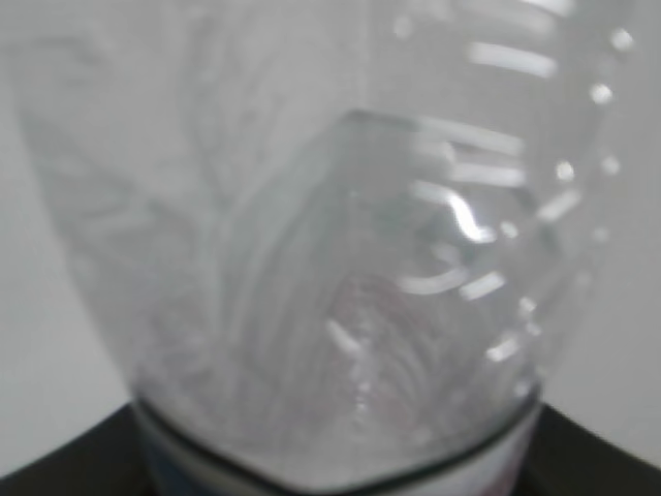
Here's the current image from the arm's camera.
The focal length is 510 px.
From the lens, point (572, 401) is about 31 centimetres away.
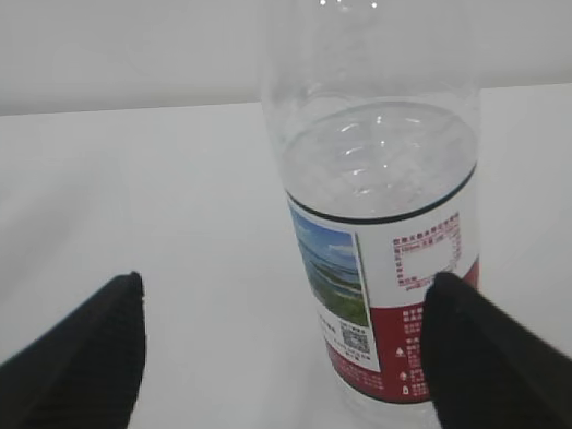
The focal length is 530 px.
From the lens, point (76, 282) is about 34 centimetres away.
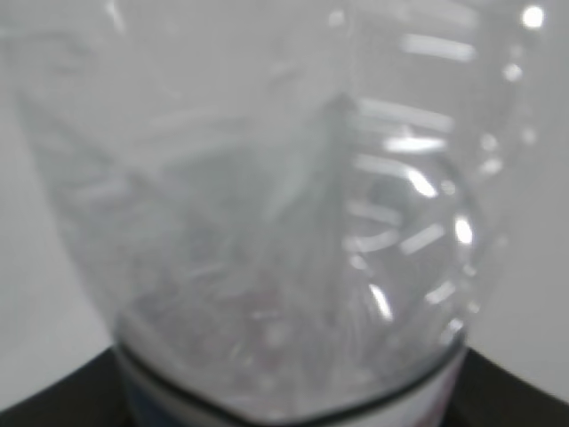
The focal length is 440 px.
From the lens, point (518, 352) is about 32 centimetres away.
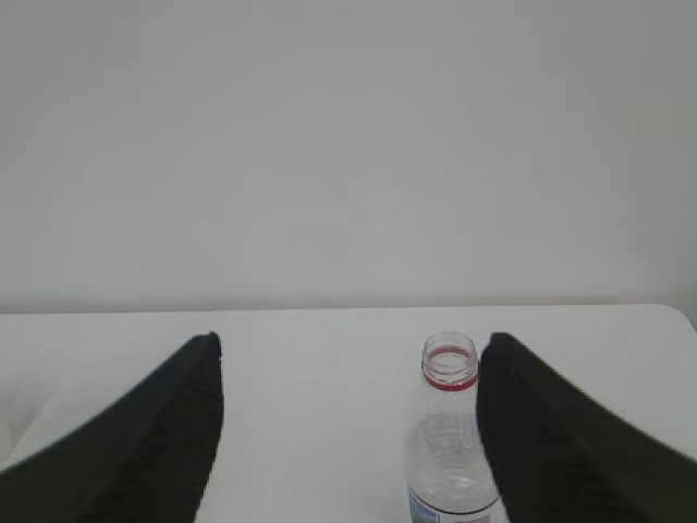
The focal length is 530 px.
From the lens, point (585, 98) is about 52 centimetres away.
